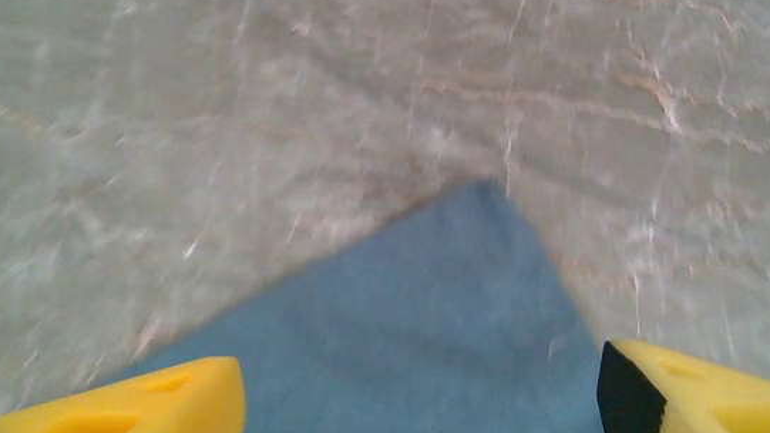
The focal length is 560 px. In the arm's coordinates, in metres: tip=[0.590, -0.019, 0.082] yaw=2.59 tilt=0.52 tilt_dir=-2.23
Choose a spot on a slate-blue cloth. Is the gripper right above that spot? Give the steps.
Slate-blue cloth: at (422, 368)
Going straight down, the gripper lands at: (410, 307)
Offset right in the image ≈ 0.003 m
Offset up in the image ≈ -0.017 m
Image right, in the arm's axes = (cos(yaw), sin(yaw)) = (cos(2.59), sin(2.59)) = (-0.852, 0.524)
Image up, in the arm's axes = (-sin(yaw), cos(yaw)) = (-0.524, -0.852)
Move = offset right × image right + offset up × image up = 0.003 × (-0.852, 0.524) + (-0.017) × (-0.524, -0.852) = (0.006, 0.016) m
Goal = tip + move = (0.590, -0.019) + (0.006, 0.016) = (0.596, -0.003) m
Distance to move = √(0.006² + 0.016²) = 0.017 m
Lined up (within 0.02 m)? 0.017 < 0.02, so yes
